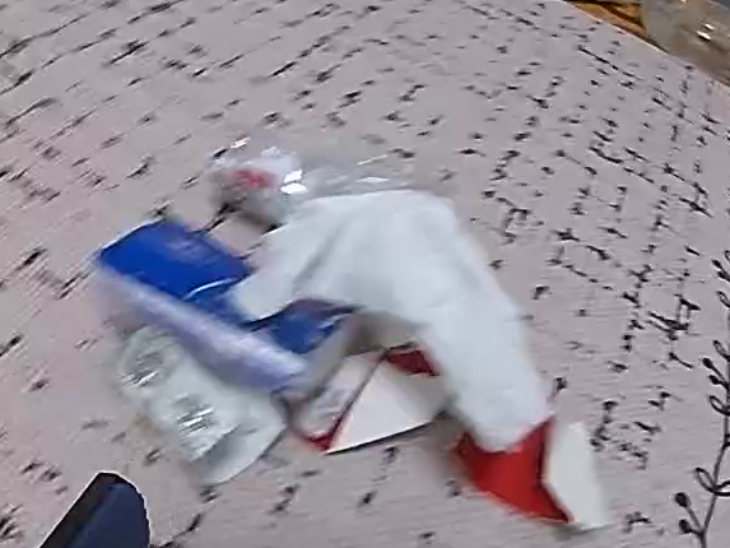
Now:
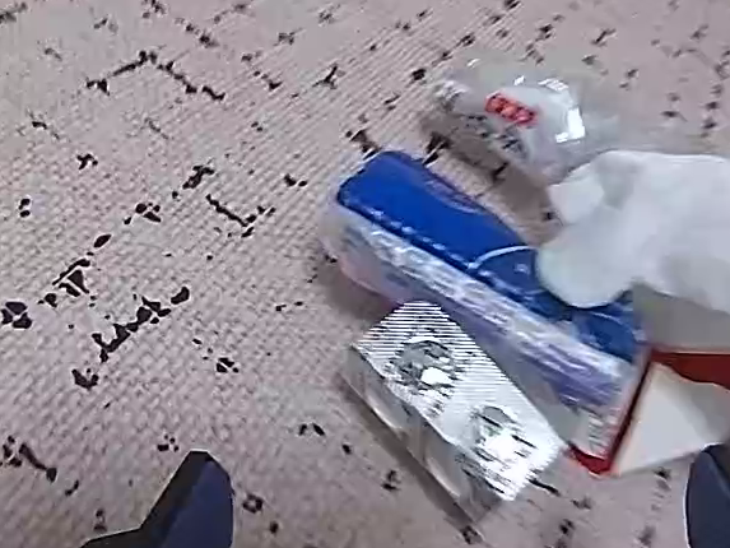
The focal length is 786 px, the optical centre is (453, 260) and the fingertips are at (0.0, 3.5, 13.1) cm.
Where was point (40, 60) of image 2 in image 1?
out of view
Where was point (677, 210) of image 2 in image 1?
[349, 239]
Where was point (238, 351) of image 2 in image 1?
[51, 374]
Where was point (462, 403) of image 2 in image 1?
[170, 394]
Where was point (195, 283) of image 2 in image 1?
[25, 331]
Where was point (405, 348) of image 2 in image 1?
[134, 359]
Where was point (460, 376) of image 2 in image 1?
[170, 376]
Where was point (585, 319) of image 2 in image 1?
[269, 328]
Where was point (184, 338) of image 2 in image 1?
[15, 368]
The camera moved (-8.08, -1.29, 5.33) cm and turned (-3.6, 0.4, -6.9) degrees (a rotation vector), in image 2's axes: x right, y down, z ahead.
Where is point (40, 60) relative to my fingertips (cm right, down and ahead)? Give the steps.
In image 1: out of view, so can't triangulate
Estimated depth: about 18.8 cm
Right of the camera: about -11.3 cm
Down from the camera: about -5.5 cm
Offset = (right, down, depth) - fingertips = (-11.3, -5.5, 18.8) - (0.0, 3.5, 13.1) = (-11.3, -9.0, 5.7) cm
Between the fingers? no
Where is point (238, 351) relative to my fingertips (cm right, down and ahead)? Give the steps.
In image 1: (51, 374)
Lens distortion: too large to triangulate
Estimated depth: about 16.2 cm
Right of the camera: about -4.6 cm
Down from the camera: about 1.9 cm
Offset = (right, down, depth) - fingertips = (-4.6, 1.9, 16.2) - (0.0, 3.5, 13.1) = (-4.6, -1.6, 3.1) cm
Between the fingers? no
